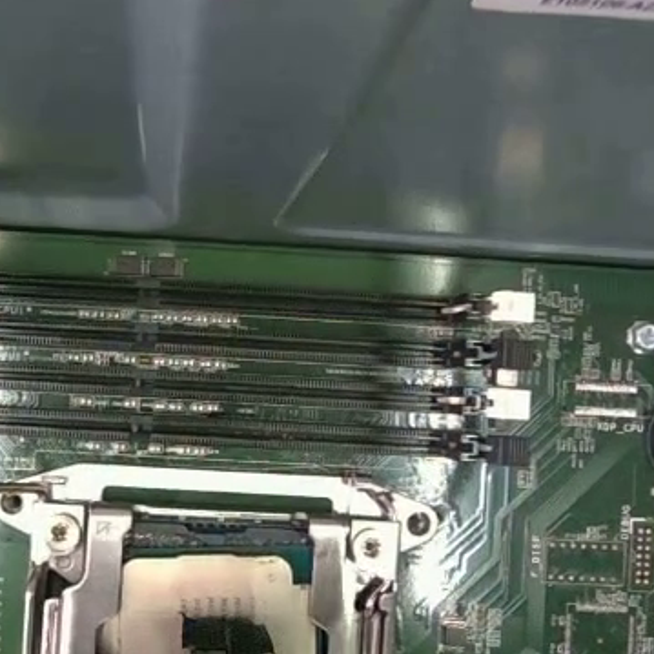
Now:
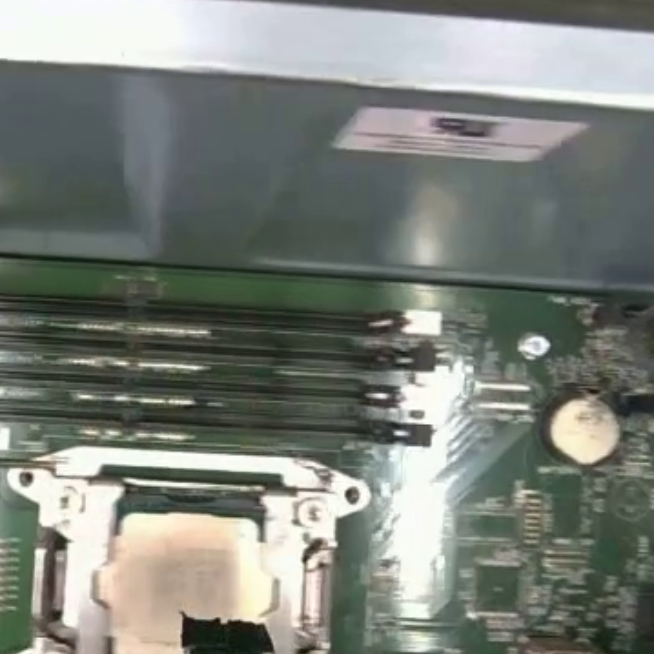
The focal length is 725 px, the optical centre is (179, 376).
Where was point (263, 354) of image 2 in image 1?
[307, 348]
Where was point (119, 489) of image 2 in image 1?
[127, 517]
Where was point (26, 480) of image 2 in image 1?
[12, 505]
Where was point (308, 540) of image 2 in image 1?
[363, 580]
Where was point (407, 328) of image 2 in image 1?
[489, 315]
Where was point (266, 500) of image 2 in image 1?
[311, 530]
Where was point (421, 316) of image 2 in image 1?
[507, 298]
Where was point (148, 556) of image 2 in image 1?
[164, 602]
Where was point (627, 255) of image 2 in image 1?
out of view
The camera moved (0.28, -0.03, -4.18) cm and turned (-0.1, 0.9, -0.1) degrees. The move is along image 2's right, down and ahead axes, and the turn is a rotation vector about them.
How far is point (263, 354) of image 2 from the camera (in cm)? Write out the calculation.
Match in image 1: (307, 348)
Lens distortion: small
Without the rotation = (307, 348) rotated by (0.1, -0.9, 0.1) degrees = (295, 347)
Shift in x = 295 - 263 = 32 px
Pixels from centre = 295 - 179 = 116 px
Depth = (focal length · move right - pixels from centre · move ahead) / shift = (725 · 0.28 - 116 · (-4.18)) / 32 = (203 - (-484.88)) / 32 = 687.88 / 32 = 21.5 cm
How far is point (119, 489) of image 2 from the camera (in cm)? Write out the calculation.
Match in image 1: (127, 517)
Lens distortion: small
Without the rotation = (127, 517) rotated by (0.1, -0.9, 0.1) degrees = (115, 516)
Shift in y = 516 - 489 = 27 px
Pixels from centre = 516 - 376 = 140 px
Depth = (focal length · move down - pixels from centre · move ahead) / shift = (725 · (-0.03) - 140 · (-4.18)) / 27 = (-21.75 - (-585.2)) / 27 = 563.45 / 27 = 20.9 cm
